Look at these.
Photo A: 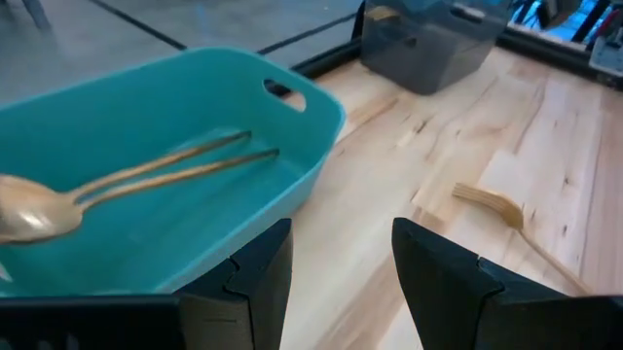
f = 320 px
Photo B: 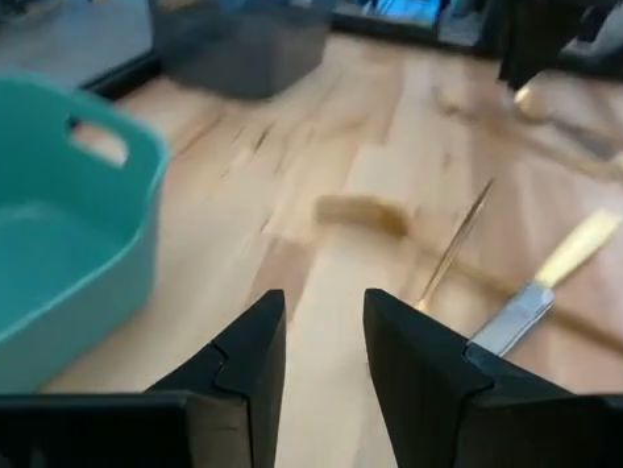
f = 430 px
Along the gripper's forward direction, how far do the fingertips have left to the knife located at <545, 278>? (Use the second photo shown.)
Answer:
~117 mm
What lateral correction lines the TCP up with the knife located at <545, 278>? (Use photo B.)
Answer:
Right: 134 mm
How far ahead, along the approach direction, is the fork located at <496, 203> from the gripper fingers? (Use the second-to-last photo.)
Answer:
~146 mm
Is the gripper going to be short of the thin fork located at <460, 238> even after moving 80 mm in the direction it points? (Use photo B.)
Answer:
Yes
